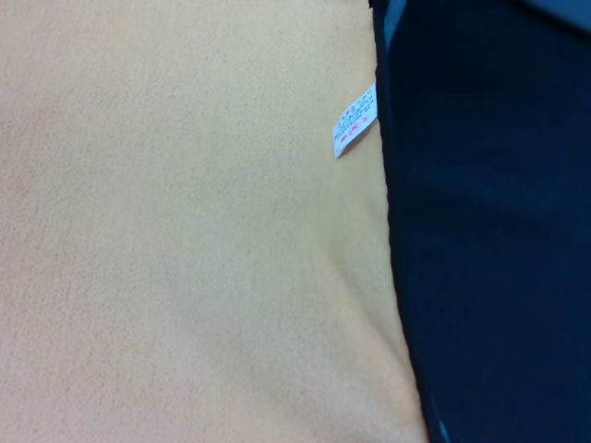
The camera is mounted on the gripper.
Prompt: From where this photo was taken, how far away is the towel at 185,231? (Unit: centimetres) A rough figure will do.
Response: Roughly 24cm

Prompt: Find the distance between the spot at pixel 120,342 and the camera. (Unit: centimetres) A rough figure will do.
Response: Roughly 22cm

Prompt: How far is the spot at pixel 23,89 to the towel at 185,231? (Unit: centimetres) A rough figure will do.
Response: Roughly 9cm

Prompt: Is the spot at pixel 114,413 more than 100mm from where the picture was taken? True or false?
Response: True

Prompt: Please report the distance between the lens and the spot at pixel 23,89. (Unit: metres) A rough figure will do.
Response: Roughly 0.24m

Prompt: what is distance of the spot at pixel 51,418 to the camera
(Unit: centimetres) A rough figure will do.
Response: Roughly 20cm

